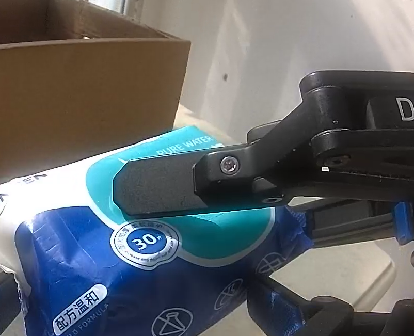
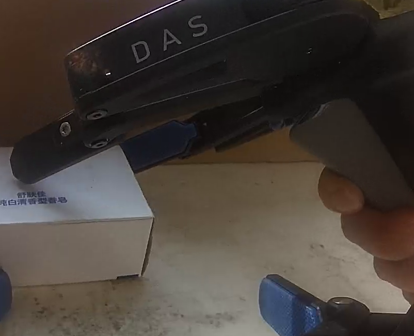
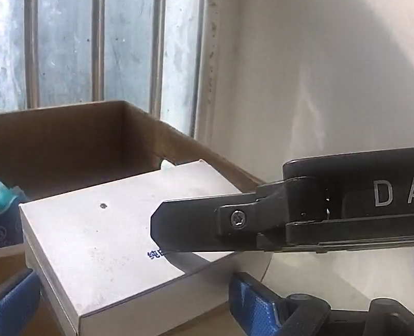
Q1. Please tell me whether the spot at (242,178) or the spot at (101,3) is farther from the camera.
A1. the spot at (101,3)

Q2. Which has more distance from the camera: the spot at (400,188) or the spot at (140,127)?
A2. the spot at (140,127)

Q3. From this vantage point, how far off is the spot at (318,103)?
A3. 75.2 centimetres

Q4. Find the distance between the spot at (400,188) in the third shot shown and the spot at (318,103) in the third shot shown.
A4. 70.3 centimetres

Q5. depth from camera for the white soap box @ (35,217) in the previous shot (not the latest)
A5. 13.7 centimetres

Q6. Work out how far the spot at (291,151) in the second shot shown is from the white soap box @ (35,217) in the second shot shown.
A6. 23.1 centimetres

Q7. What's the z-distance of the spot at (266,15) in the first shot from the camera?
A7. 71.3 centimetres

